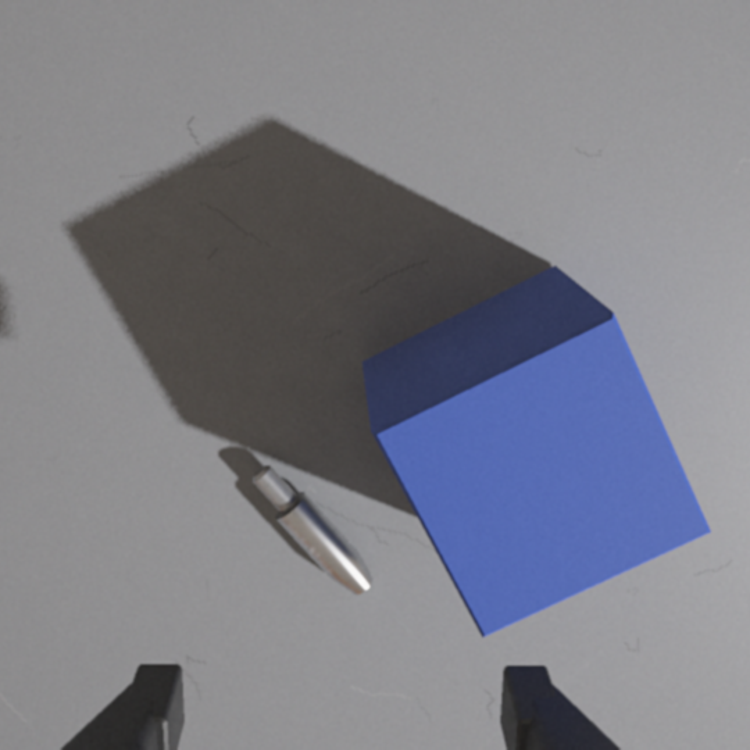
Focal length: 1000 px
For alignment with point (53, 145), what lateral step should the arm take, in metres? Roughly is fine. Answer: Left 0.06m
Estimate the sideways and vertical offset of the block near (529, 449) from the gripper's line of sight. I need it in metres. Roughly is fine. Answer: Right 0.03m, up 0.03m
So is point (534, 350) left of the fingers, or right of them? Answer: Right
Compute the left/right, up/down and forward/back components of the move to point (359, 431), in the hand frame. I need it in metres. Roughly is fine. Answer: Right 0.00m, up 0.02m, forward 0.08m
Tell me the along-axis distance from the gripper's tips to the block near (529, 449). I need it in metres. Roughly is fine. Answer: 0.03m
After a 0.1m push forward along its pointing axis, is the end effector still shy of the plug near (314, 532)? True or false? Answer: False
